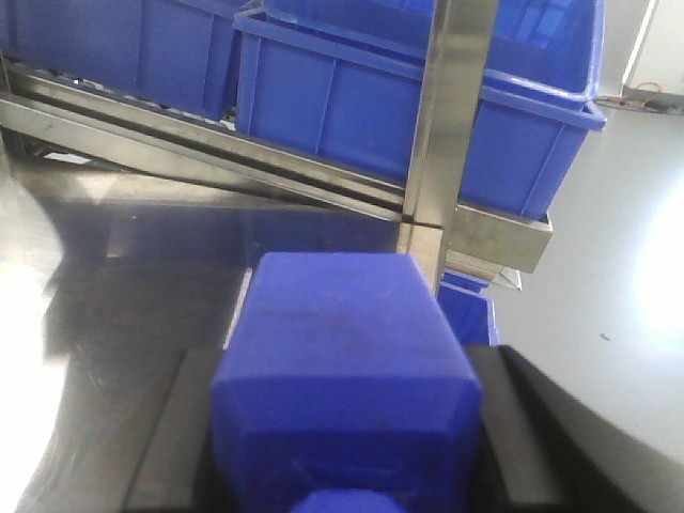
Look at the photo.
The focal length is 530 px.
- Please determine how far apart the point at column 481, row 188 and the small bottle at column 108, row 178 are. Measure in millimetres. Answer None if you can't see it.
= None
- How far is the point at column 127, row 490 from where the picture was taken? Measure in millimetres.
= 70
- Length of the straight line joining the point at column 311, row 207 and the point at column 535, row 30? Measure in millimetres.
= 499
